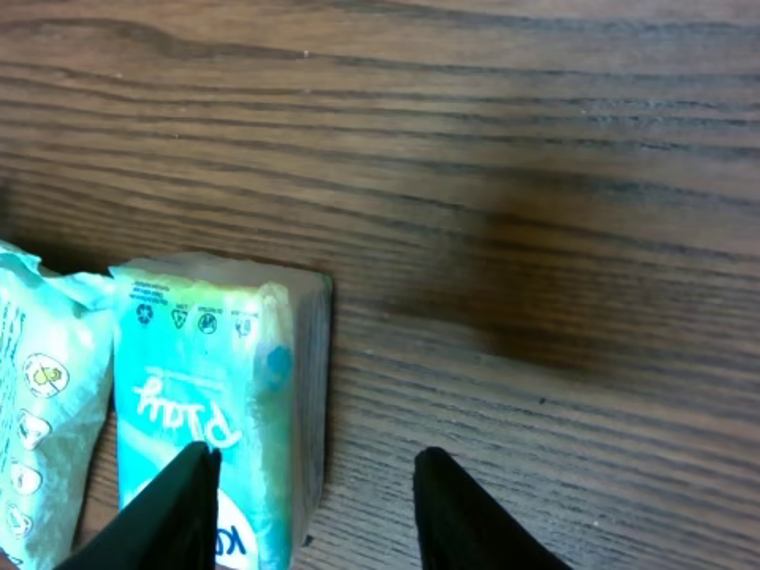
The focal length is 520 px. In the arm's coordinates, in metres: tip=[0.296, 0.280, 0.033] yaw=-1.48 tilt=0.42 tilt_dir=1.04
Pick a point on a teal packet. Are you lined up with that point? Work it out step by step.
Teal packet: at (224, 322)
Where the gripper would land: (384, 390)
Gap right in the image ≈ -0.029 m
Gap up in the image ≈ 0.023 m
Image right, in the arm's axes = (cos(yaw), sin(yaw)) = (cos(-1.48), sin(-1.48)) = (0.091, -0.996)
Image up, in the arm's axes = (-sin(yaw), cos(yaw)) = (0.996, 0.091)
Move = gap right * image right + gap up * image up = -0.029 * (0.091, -0.996) + 0.023 * (0.996, 0.091) = (0.020, 0.031) m
Goal = tip + move = (0.296, 0.280) + (0.020, 0.031) = (0.316, 0.311) m
Distance to move = sqrt(0.020^2 + 0.031^2) = 0.037 m
Lined up (within 0.02 m)? 0.037 >= 0.02, so no
